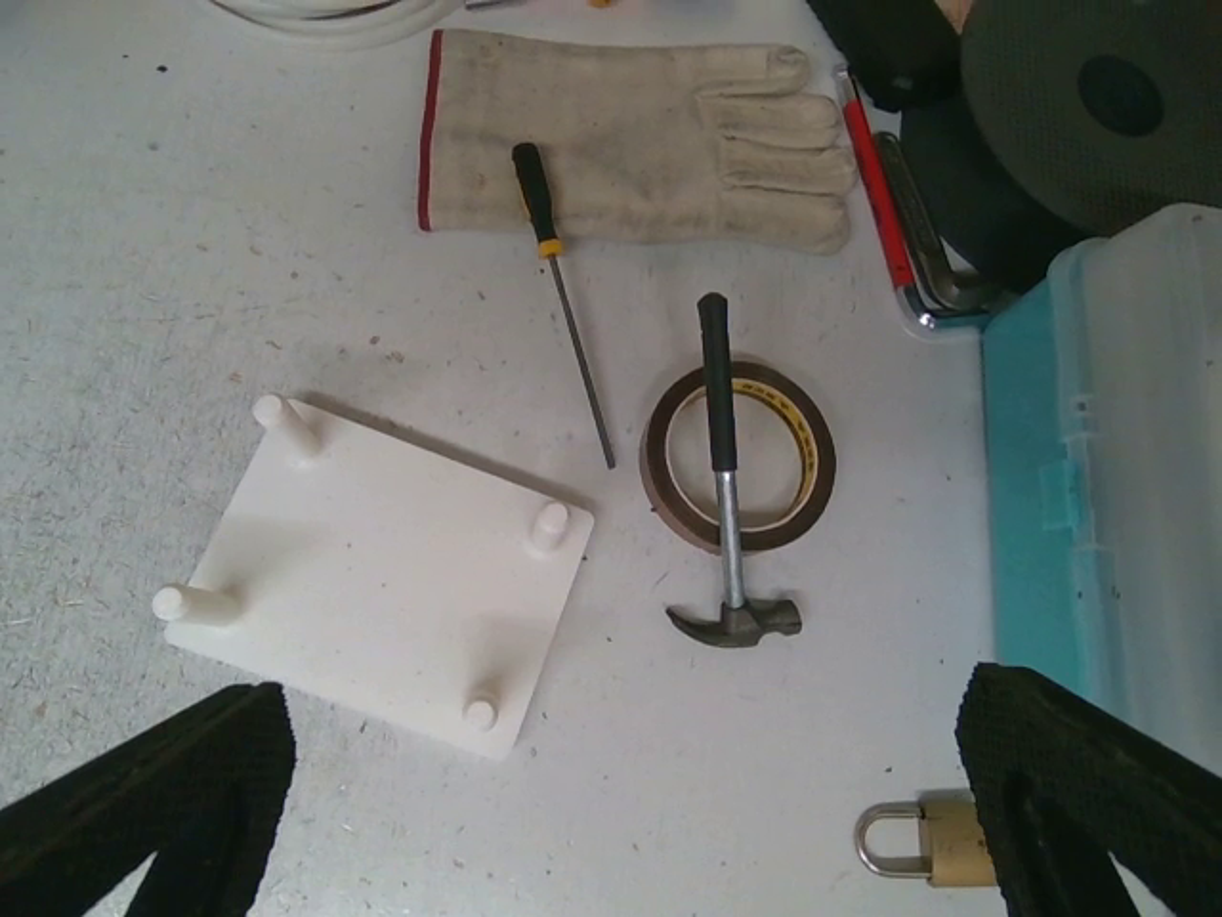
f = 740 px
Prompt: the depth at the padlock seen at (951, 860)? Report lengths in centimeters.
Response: 34.6 cm

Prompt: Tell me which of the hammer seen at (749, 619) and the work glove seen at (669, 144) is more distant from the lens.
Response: The work glove

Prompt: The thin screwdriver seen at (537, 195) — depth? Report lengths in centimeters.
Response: 38.5 cm

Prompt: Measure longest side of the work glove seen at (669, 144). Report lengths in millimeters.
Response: 245 mm

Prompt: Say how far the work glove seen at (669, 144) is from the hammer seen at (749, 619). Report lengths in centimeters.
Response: 26.2 cm

